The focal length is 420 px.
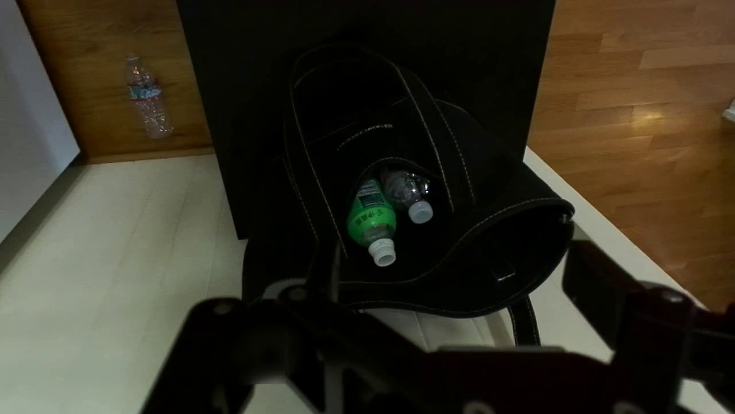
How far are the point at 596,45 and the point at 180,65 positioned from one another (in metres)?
1.08

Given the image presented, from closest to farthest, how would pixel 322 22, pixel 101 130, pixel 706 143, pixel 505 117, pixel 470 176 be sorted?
pixel 470 176 < pixel 322 22 < pixel 505 117 < pixel 101 130 < pixel 706 143

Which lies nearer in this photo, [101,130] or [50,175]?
[50,175]

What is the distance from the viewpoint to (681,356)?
8.6cm

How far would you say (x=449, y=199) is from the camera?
491 millimetres

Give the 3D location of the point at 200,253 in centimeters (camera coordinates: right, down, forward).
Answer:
(-31.5, 8.6, 78.3)

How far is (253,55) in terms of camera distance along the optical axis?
61.3 centimetres

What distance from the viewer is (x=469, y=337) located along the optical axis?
2.031 ft

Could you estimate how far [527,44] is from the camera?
0.66 metres

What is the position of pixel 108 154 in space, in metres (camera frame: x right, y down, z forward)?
(-0.678, -0.137, 1.094)

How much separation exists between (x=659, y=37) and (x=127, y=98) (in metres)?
1.41

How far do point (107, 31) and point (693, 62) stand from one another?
154.7cm

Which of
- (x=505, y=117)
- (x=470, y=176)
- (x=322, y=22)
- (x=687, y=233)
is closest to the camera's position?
(x=470, y=176)

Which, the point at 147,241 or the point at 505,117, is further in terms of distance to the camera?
the point at 147,241

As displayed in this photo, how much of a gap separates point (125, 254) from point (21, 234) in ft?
0.81

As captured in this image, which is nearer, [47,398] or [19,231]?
[47,398]

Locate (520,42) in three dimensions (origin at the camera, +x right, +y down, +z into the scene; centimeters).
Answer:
(23.4, -25.8, 65.7)

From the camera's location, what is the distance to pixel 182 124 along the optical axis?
1076 millimetres

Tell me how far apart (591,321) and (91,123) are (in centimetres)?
120.8

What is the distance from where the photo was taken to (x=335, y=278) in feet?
0.46

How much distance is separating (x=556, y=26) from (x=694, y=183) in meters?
0.85

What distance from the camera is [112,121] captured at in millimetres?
1047

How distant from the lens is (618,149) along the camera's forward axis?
53.83 inches
